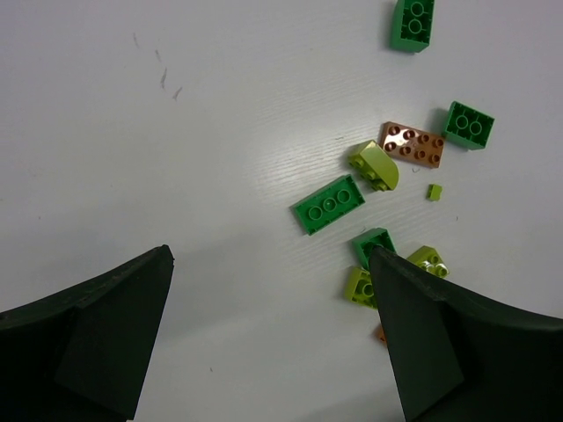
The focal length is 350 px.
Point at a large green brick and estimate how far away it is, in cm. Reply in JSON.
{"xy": [413, 15], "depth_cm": 32.0}
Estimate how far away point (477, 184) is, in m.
0.363
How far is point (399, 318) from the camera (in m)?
0.112
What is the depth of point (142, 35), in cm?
30.1
